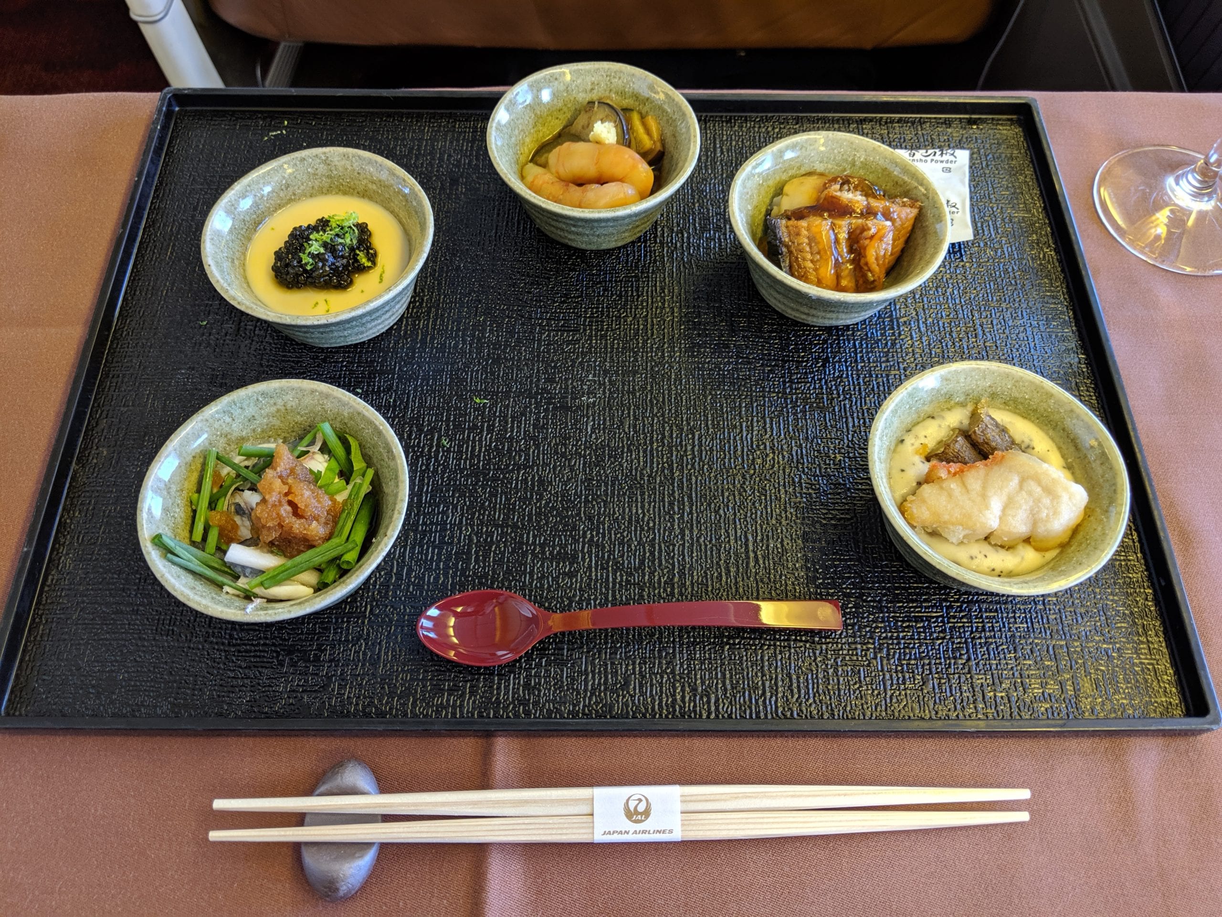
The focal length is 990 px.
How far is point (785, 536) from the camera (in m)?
0.321
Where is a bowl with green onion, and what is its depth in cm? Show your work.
Pixel: (273, 501)
Opposite edges: (148, 560), (397, 440)
Apparent span = √((397 − 148)² + (560 − 440)²) = 276 px
True span ≈ 8.4 cm
Distance from the camera = focal length × true span ÷ apparent span = 990 × 8.4 ÷ 276 = 30.1 cm
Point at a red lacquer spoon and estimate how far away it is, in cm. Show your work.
Pixel: (529, 623)
Opposite edges: (416, 630), (837, 612)
Apparent span = √((837 − 416)² + (630 − 612)²) = 421 px
True span ≈ 12.7 cm
Distance from the camera = focal length × true span ÷ apparent span = 990 × 12.7 ÷ 421 = 29.9 cm
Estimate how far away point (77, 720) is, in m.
0.289
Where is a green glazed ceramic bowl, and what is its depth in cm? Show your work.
Pixel: (265, 426)
Opposite edges: (141, 543), (390, 428)
Apparent span = √((390 − 141)² + (543 − 428)²) = 274 px
True span ≈ 8.4 cm
Distance from the camera = focal length × true span ÷ apparent span = 990 × 8.4 ÷ 274 = 30.4 cm
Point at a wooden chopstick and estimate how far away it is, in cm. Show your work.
Pixel: (587, 829)
Opposite edges: (208, 835), (1027, 817)
Apparent span = √((1027 − 208)² + (835 − 817)²) = 819 px
True span ≈ 22.4 cm
Distance from the camera = focal length × true span ÷ apparent span = 990 × 22.4 ÷ 819 = 27.1 cm
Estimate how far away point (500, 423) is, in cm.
34.1
